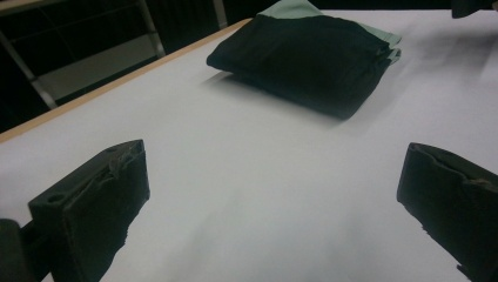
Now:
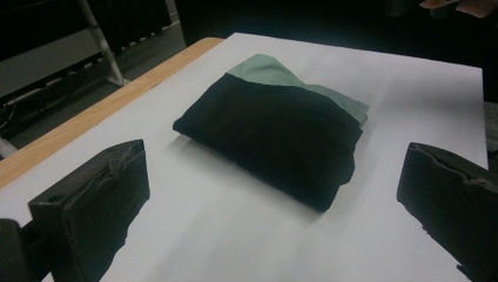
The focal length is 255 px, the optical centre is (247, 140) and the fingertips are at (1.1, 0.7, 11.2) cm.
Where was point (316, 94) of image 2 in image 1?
[342, 19]
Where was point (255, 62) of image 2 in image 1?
[286, 3]
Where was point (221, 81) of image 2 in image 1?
[253, 21]
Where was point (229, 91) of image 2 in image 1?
[259, 26]
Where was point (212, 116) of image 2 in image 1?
[241, 45]
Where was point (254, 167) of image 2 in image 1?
[277, 83]
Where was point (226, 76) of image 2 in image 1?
[257, 17]
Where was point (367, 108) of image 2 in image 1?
[399, 38]
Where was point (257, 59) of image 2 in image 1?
[288, 1]
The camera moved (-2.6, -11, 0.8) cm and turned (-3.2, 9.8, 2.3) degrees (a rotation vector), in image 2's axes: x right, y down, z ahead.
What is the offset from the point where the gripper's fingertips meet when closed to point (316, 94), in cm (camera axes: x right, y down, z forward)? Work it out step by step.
Match in image 1: (342, 19)
Lens distortion: small
With the camera's turn undone = (342, 19) rotated by (3.2, -9.8, -2.3) degrees = (292, 4)
Parallax in y = 4 - 94 = -90 px
Pixels from centre = 4 - 140 = -136 px
Depth = (focal length · move down - pixels from centre · move ahead) / parallax = (255 · (-11) - (-136) · 0.8) / (-90) = (-2805 - (-108.8)) / (-90) = -2696.2 / (-90) = 30.0 cm
Right of the camera = (x - centre x) · depth / focal length = (316 - 247) · 30.0 / 255 = 8.1 cm
Down from the camera = (y - centre y) · depth / focal length = (94 - 140) · 30.0 / 255 = -5.4 cm
Offset = (right, down, depth) - fingertips = (8.1, -5.4, 30.0) - (1.1, 0.7, 11.2) = (7.0, -6.1, 18.8) cm
Between the fingers? no
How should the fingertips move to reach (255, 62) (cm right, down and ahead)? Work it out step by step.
Match in image 1: (286, 3)
Lens distortion: small
With the camera's turn undone = (286, 3) rotated by (3.2, -9.8, -2.3) degrees = (237, -15)
Parallax in y = -15 - 62 = -77 px
Pixels from centre = -15 - 140 = -155 px
Depth = (focal length · move down - pixels from centre · move ahead) / parallax = (255 · (-11) - (-155) · 0.8) / (-77) = (-2805 - (-124)) / (-77) = -2681 / (-77) = 34.8 cm
Right of the camera = (x - centre x) · depth / focal length = (255 - 247) · 34.8 / 255 = 1.1 cm
Down from the camera = (y - centre y) · depth / focal length = (62 - 140) · 34.8 / 255 = -10.6 cm
Offset = (right, down, depth) - fingertips = (1.1, -10.6, 34.8) - (1.1, 0.7, 11.2) = (0.0, -11.3, 23.6) cm
Between the fingers? no
